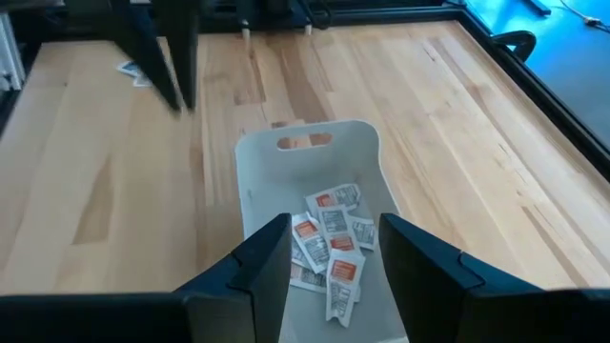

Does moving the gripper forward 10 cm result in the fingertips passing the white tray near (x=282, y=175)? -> No.
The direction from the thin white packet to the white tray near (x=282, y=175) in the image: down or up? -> Up.
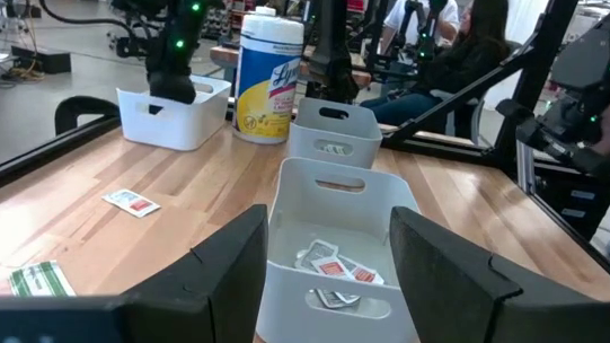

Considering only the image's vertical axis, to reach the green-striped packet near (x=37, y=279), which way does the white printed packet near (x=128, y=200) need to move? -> Down.
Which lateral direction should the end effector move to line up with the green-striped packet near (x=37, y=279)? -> Left.
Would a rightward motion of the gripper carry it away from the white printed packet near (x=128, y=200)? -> Yes.
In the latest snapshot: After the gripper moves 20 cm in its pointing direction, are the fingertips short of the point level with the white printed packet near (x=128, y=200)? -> Yes.
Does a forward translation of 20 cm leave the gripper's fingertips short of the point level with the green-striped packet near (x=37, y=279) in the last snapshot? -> No.
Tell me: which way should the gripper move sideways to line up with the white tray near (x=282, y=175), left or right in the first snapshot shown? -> Left.
